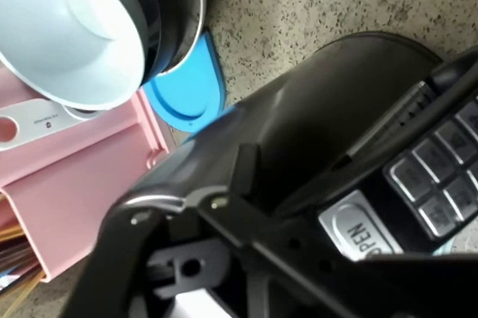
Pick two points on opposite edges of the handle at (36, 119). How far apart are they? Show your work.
Physical size ≈ 3.4 cm
Opposite edges: (30, 100), (42, 137)
Apparent size = √((42 − 30)² + (137 − 100)²) = 39 px
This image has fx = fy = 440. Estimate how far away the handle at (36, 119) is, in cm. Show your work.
Distance = focal length × physical size / apparent size = 440 × 3.4 / 39 = 38.4 cm
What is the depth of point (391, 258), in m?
0.098
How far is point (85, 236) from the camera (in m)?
0.434
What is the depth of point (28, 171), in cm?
40.3
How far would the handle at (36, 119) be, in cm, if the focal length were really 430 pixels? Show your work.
Distance = focal length × physical size / apparent size = 430 × 3.4 / 39 = 37.5 cm
